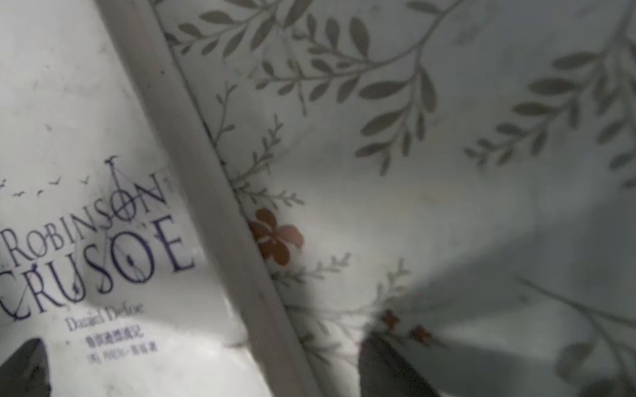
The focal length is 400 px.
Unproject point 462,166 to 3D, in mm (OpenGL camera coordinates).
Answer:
(28, 7, -92)

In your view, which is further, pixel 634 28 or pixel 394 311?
pixel 394 311

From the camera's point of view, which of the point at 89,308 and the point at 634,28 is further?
the point at 89,308

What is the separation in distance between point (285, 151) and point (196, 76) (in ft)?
0.092

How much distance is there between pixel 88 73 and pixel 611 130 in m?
0.101

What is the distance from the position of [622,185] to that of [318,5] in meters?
0.062

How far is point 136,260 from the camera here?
92 mm

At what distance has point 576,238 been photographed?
3.68 inches

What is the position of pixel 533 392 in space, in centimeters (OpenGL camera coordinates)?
(4.2, -3.6, -10.6)

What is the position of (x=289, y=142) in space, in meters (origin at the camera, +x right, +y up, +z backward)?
(-0.007, 0.012, -0.095)

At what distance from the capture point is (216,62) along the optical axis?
91 mm

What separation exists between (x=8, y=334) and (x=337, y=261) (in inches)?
3.99

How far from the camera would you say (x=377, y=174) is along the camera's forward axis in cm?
9.5

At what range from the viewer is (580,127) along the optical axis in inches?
3.40

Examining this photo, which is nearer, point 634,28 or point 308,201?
point 634,28

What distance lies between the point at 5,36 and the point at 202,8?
5.0cm

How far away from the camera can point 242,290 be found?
95mm

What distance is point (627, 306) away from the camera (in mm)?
96

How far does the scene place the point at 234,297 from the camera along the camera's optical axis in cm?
9.1

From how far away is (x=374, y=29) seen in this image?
8.4cm

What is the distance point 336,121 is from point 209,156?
3.1 centimetres
